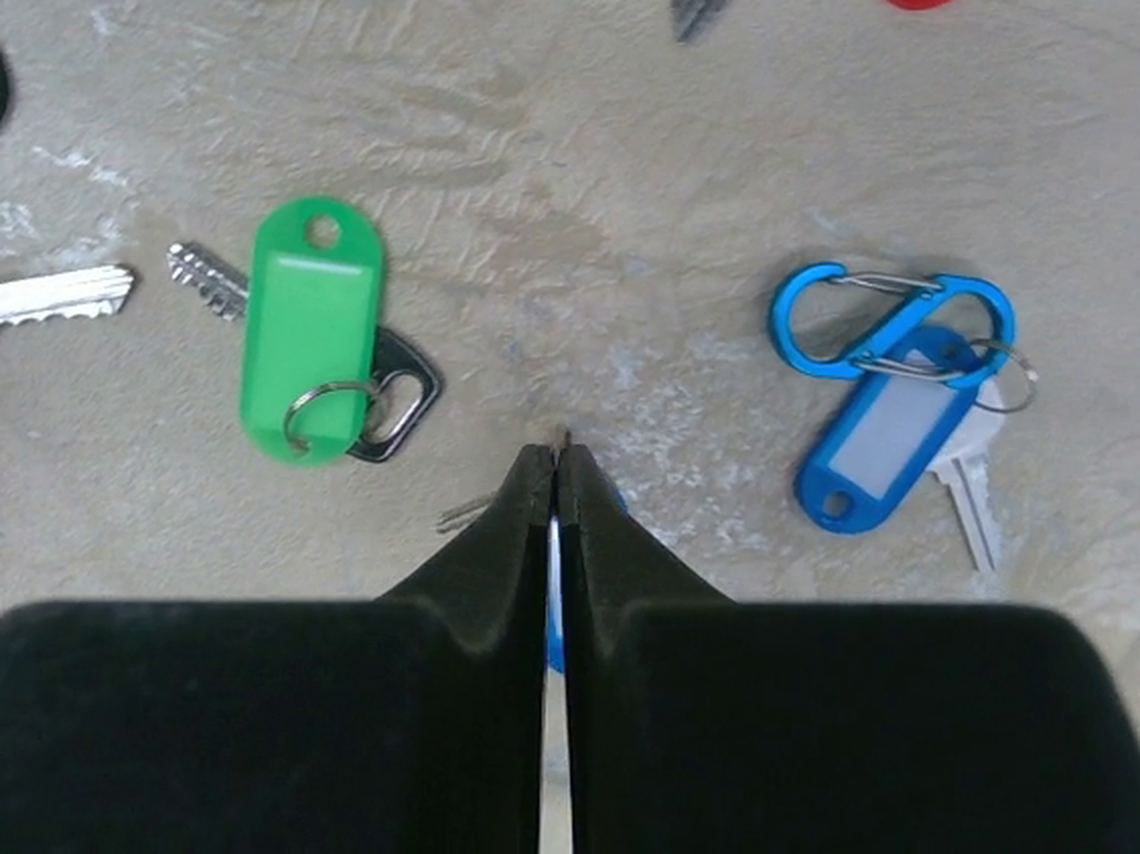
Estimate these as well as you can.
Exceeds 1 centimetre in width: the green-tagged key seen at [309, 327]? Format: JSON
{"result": true}
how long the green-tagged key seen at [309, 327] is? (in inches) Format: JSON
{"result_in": 1.9}
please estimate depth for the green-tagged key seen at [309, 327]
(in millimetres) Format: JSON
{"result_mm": 140}
